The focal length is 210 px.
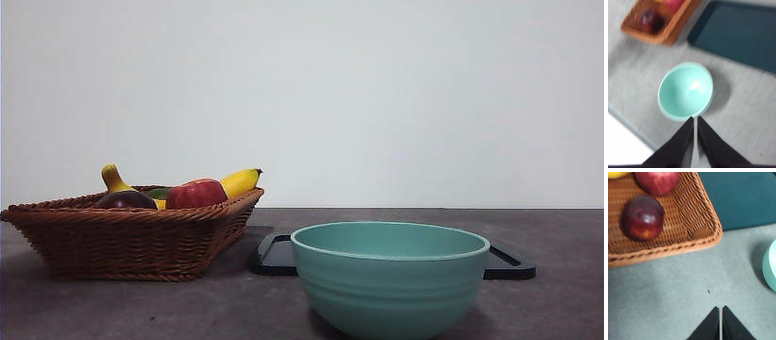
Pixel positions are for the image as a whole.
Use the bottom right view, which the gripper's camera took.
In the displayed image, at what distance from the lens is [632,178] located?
38.8 cm

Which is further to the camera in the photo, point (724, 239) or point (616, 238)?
point (724, 239)

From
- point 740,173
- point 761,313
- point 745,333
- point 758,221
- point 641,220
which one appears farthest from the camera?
point 740,173

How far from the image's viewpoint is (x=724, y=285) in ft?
1.176

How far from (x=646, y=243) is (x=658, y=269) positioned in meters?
0.046

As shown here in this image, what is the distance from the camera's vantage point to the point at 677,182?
361 mm

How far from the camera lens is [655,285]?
1.070ft

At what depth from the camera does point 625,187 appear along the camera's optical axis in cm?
37.6

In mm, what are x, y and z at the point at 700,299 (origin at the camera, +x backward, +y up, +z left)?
(-336, -70, -14)

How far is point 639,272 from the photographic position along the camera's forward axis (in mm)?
329

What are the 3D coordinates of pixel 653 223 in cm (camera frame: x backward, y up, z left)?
(-30.0, 4.4, 5.2)

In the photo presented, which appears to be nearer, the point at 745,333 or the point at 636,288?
the point at 745,333

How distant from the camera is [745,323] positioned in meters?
0.340

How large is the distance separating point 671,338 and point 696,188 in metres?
0.237

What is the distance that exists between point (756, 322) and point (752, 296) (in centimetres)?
4.5

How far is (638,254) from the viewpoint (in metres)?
0.272

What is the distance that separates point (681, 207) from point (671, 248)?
4.78 inches
